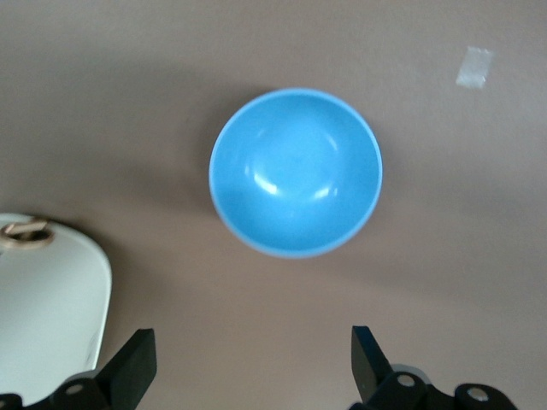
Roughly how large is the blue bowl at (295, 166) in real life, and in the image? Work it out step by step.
True span ≈ 13.4 cm
Opposite edges: (209, 173), (381, 173)
Span in the image = 381 − 209 = 172 px
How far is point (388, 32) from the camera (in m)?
0.269
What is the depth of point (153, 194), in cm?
32.0
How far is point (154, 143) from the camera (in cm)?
30.3
